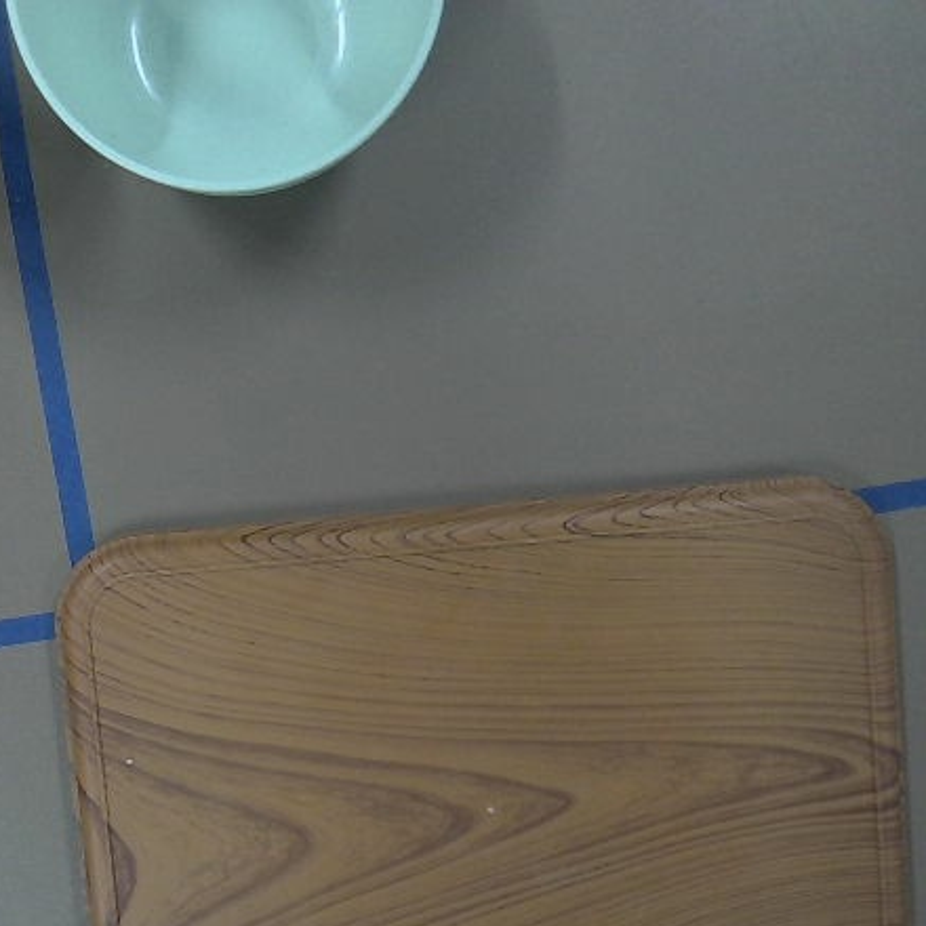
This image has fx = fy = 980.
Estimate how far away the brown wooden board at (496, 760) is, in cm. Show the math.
True size ~ 29.7 cm
Endpoints: (78, 781), (900, 740)
Size in pixels = sqrt((900 - 78)**2 + (781 - 740)**2) = 823 px
Depth = focal length * true size / size in pixels = 980 * 29.7 / 823 = 35.4 cm
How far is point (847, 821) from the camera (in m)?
0.350
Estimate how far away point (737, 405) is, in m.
0.359
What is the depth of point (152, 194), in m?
0.358
